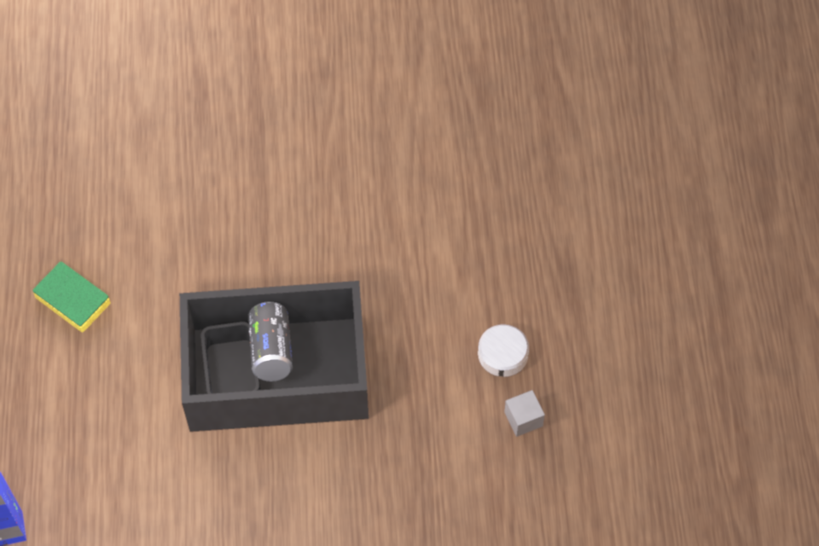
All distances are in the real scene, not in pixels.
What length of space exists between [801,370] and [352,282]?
2.546ft

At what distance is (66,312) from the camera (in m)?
3.120

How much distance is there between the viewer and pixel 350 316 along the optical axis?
10.275 ft

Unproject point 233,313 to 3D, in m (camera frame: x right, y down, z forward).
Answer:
(-0.298, 0.069, 3.086)

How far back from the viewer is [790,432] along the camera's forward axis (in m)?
3.043

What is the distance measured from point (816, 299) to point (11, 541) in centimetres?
141.9

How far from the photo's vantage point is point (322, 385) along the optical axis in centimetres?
308.3

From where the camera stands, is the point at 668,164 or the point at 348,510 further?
the point at 668,164

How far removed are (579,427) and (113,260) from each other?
0.865m

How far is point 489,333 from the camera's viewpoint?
309.1cm

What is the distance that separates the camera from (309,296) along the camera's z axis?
120.16 inches

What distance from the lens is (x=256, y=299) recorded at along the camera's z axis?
3.048m

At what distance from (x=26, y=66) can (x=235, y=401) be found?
852 mm

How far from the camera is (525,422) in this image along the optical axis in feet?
9.843

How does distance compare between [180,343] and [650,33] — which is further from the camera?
[650,33]

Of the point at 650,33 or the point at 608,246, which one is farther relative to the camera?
the point at 650,33

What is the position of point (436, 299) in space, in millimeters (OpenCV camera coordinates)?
(47, 45, 3161)
